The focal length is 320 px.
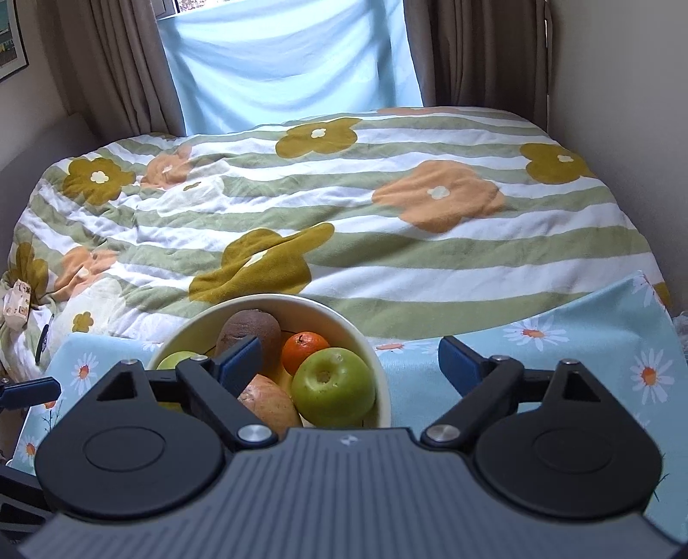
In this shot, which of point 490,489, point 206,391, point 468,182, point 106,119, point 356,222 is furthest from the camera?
point 106,119

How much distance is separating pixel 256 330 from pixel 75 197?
1.11m

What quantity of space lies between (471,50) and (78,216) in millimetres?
1558

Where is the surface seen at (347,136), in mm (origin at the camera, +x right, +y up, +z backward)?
(2, 378, -902)

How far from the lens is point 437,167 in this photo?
0.74 m

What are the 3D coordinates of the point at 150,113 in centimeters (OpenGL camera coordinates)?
(-93.6, 71.7, -119.4)

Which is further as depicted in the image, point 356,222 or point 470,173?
point 470,173

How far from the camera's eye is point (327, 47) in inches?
44.68

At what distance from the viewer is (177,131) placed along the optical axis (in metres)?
1.34

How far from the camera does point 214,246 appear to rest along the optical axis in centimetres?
68.3

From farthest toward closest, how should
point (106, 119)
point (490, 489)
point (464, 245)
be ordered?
point (106, 119)
point (464, 245)
point (490, 489)

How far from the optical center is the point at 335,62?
3.877 feet

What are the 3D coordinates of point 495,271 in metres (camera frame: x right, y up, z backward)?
(0.250, -0.012, -0.503)

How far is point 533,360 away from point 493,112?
1.08 metres

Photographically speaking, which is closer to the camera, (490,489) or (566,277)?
(490,489)

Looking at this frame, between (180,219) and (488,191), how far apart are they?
0.77 meters

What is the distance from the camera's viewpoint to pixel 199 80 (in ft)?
3.98

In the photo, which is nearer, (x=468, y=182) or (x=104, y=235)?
(x=468, y=182)

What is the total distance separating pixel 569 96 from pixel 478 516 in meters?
1.28

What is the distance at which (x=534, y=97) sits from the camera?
100.4 cm

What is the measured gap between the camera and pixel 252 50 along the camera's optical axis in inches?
44.58

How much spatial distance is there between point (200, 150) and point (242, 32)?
0.61 m

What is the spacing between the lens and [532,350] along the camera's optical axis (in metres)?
0.22
